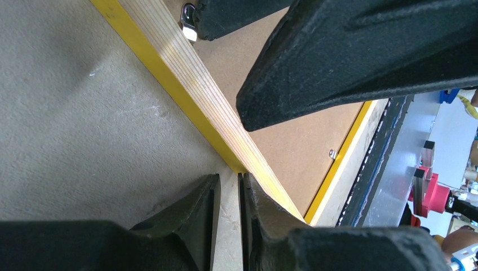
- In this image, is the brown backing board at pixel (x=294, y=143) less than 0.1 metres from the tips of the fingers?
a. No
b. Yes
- b
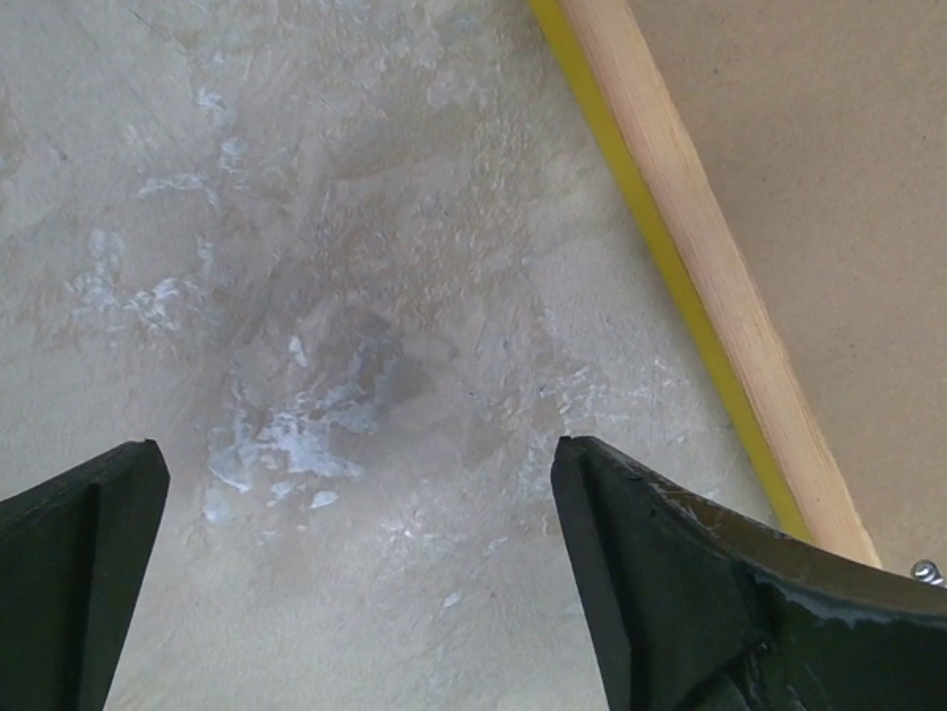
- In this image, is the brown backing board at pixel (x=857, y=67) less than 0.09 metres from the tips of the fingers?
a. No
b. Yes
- a
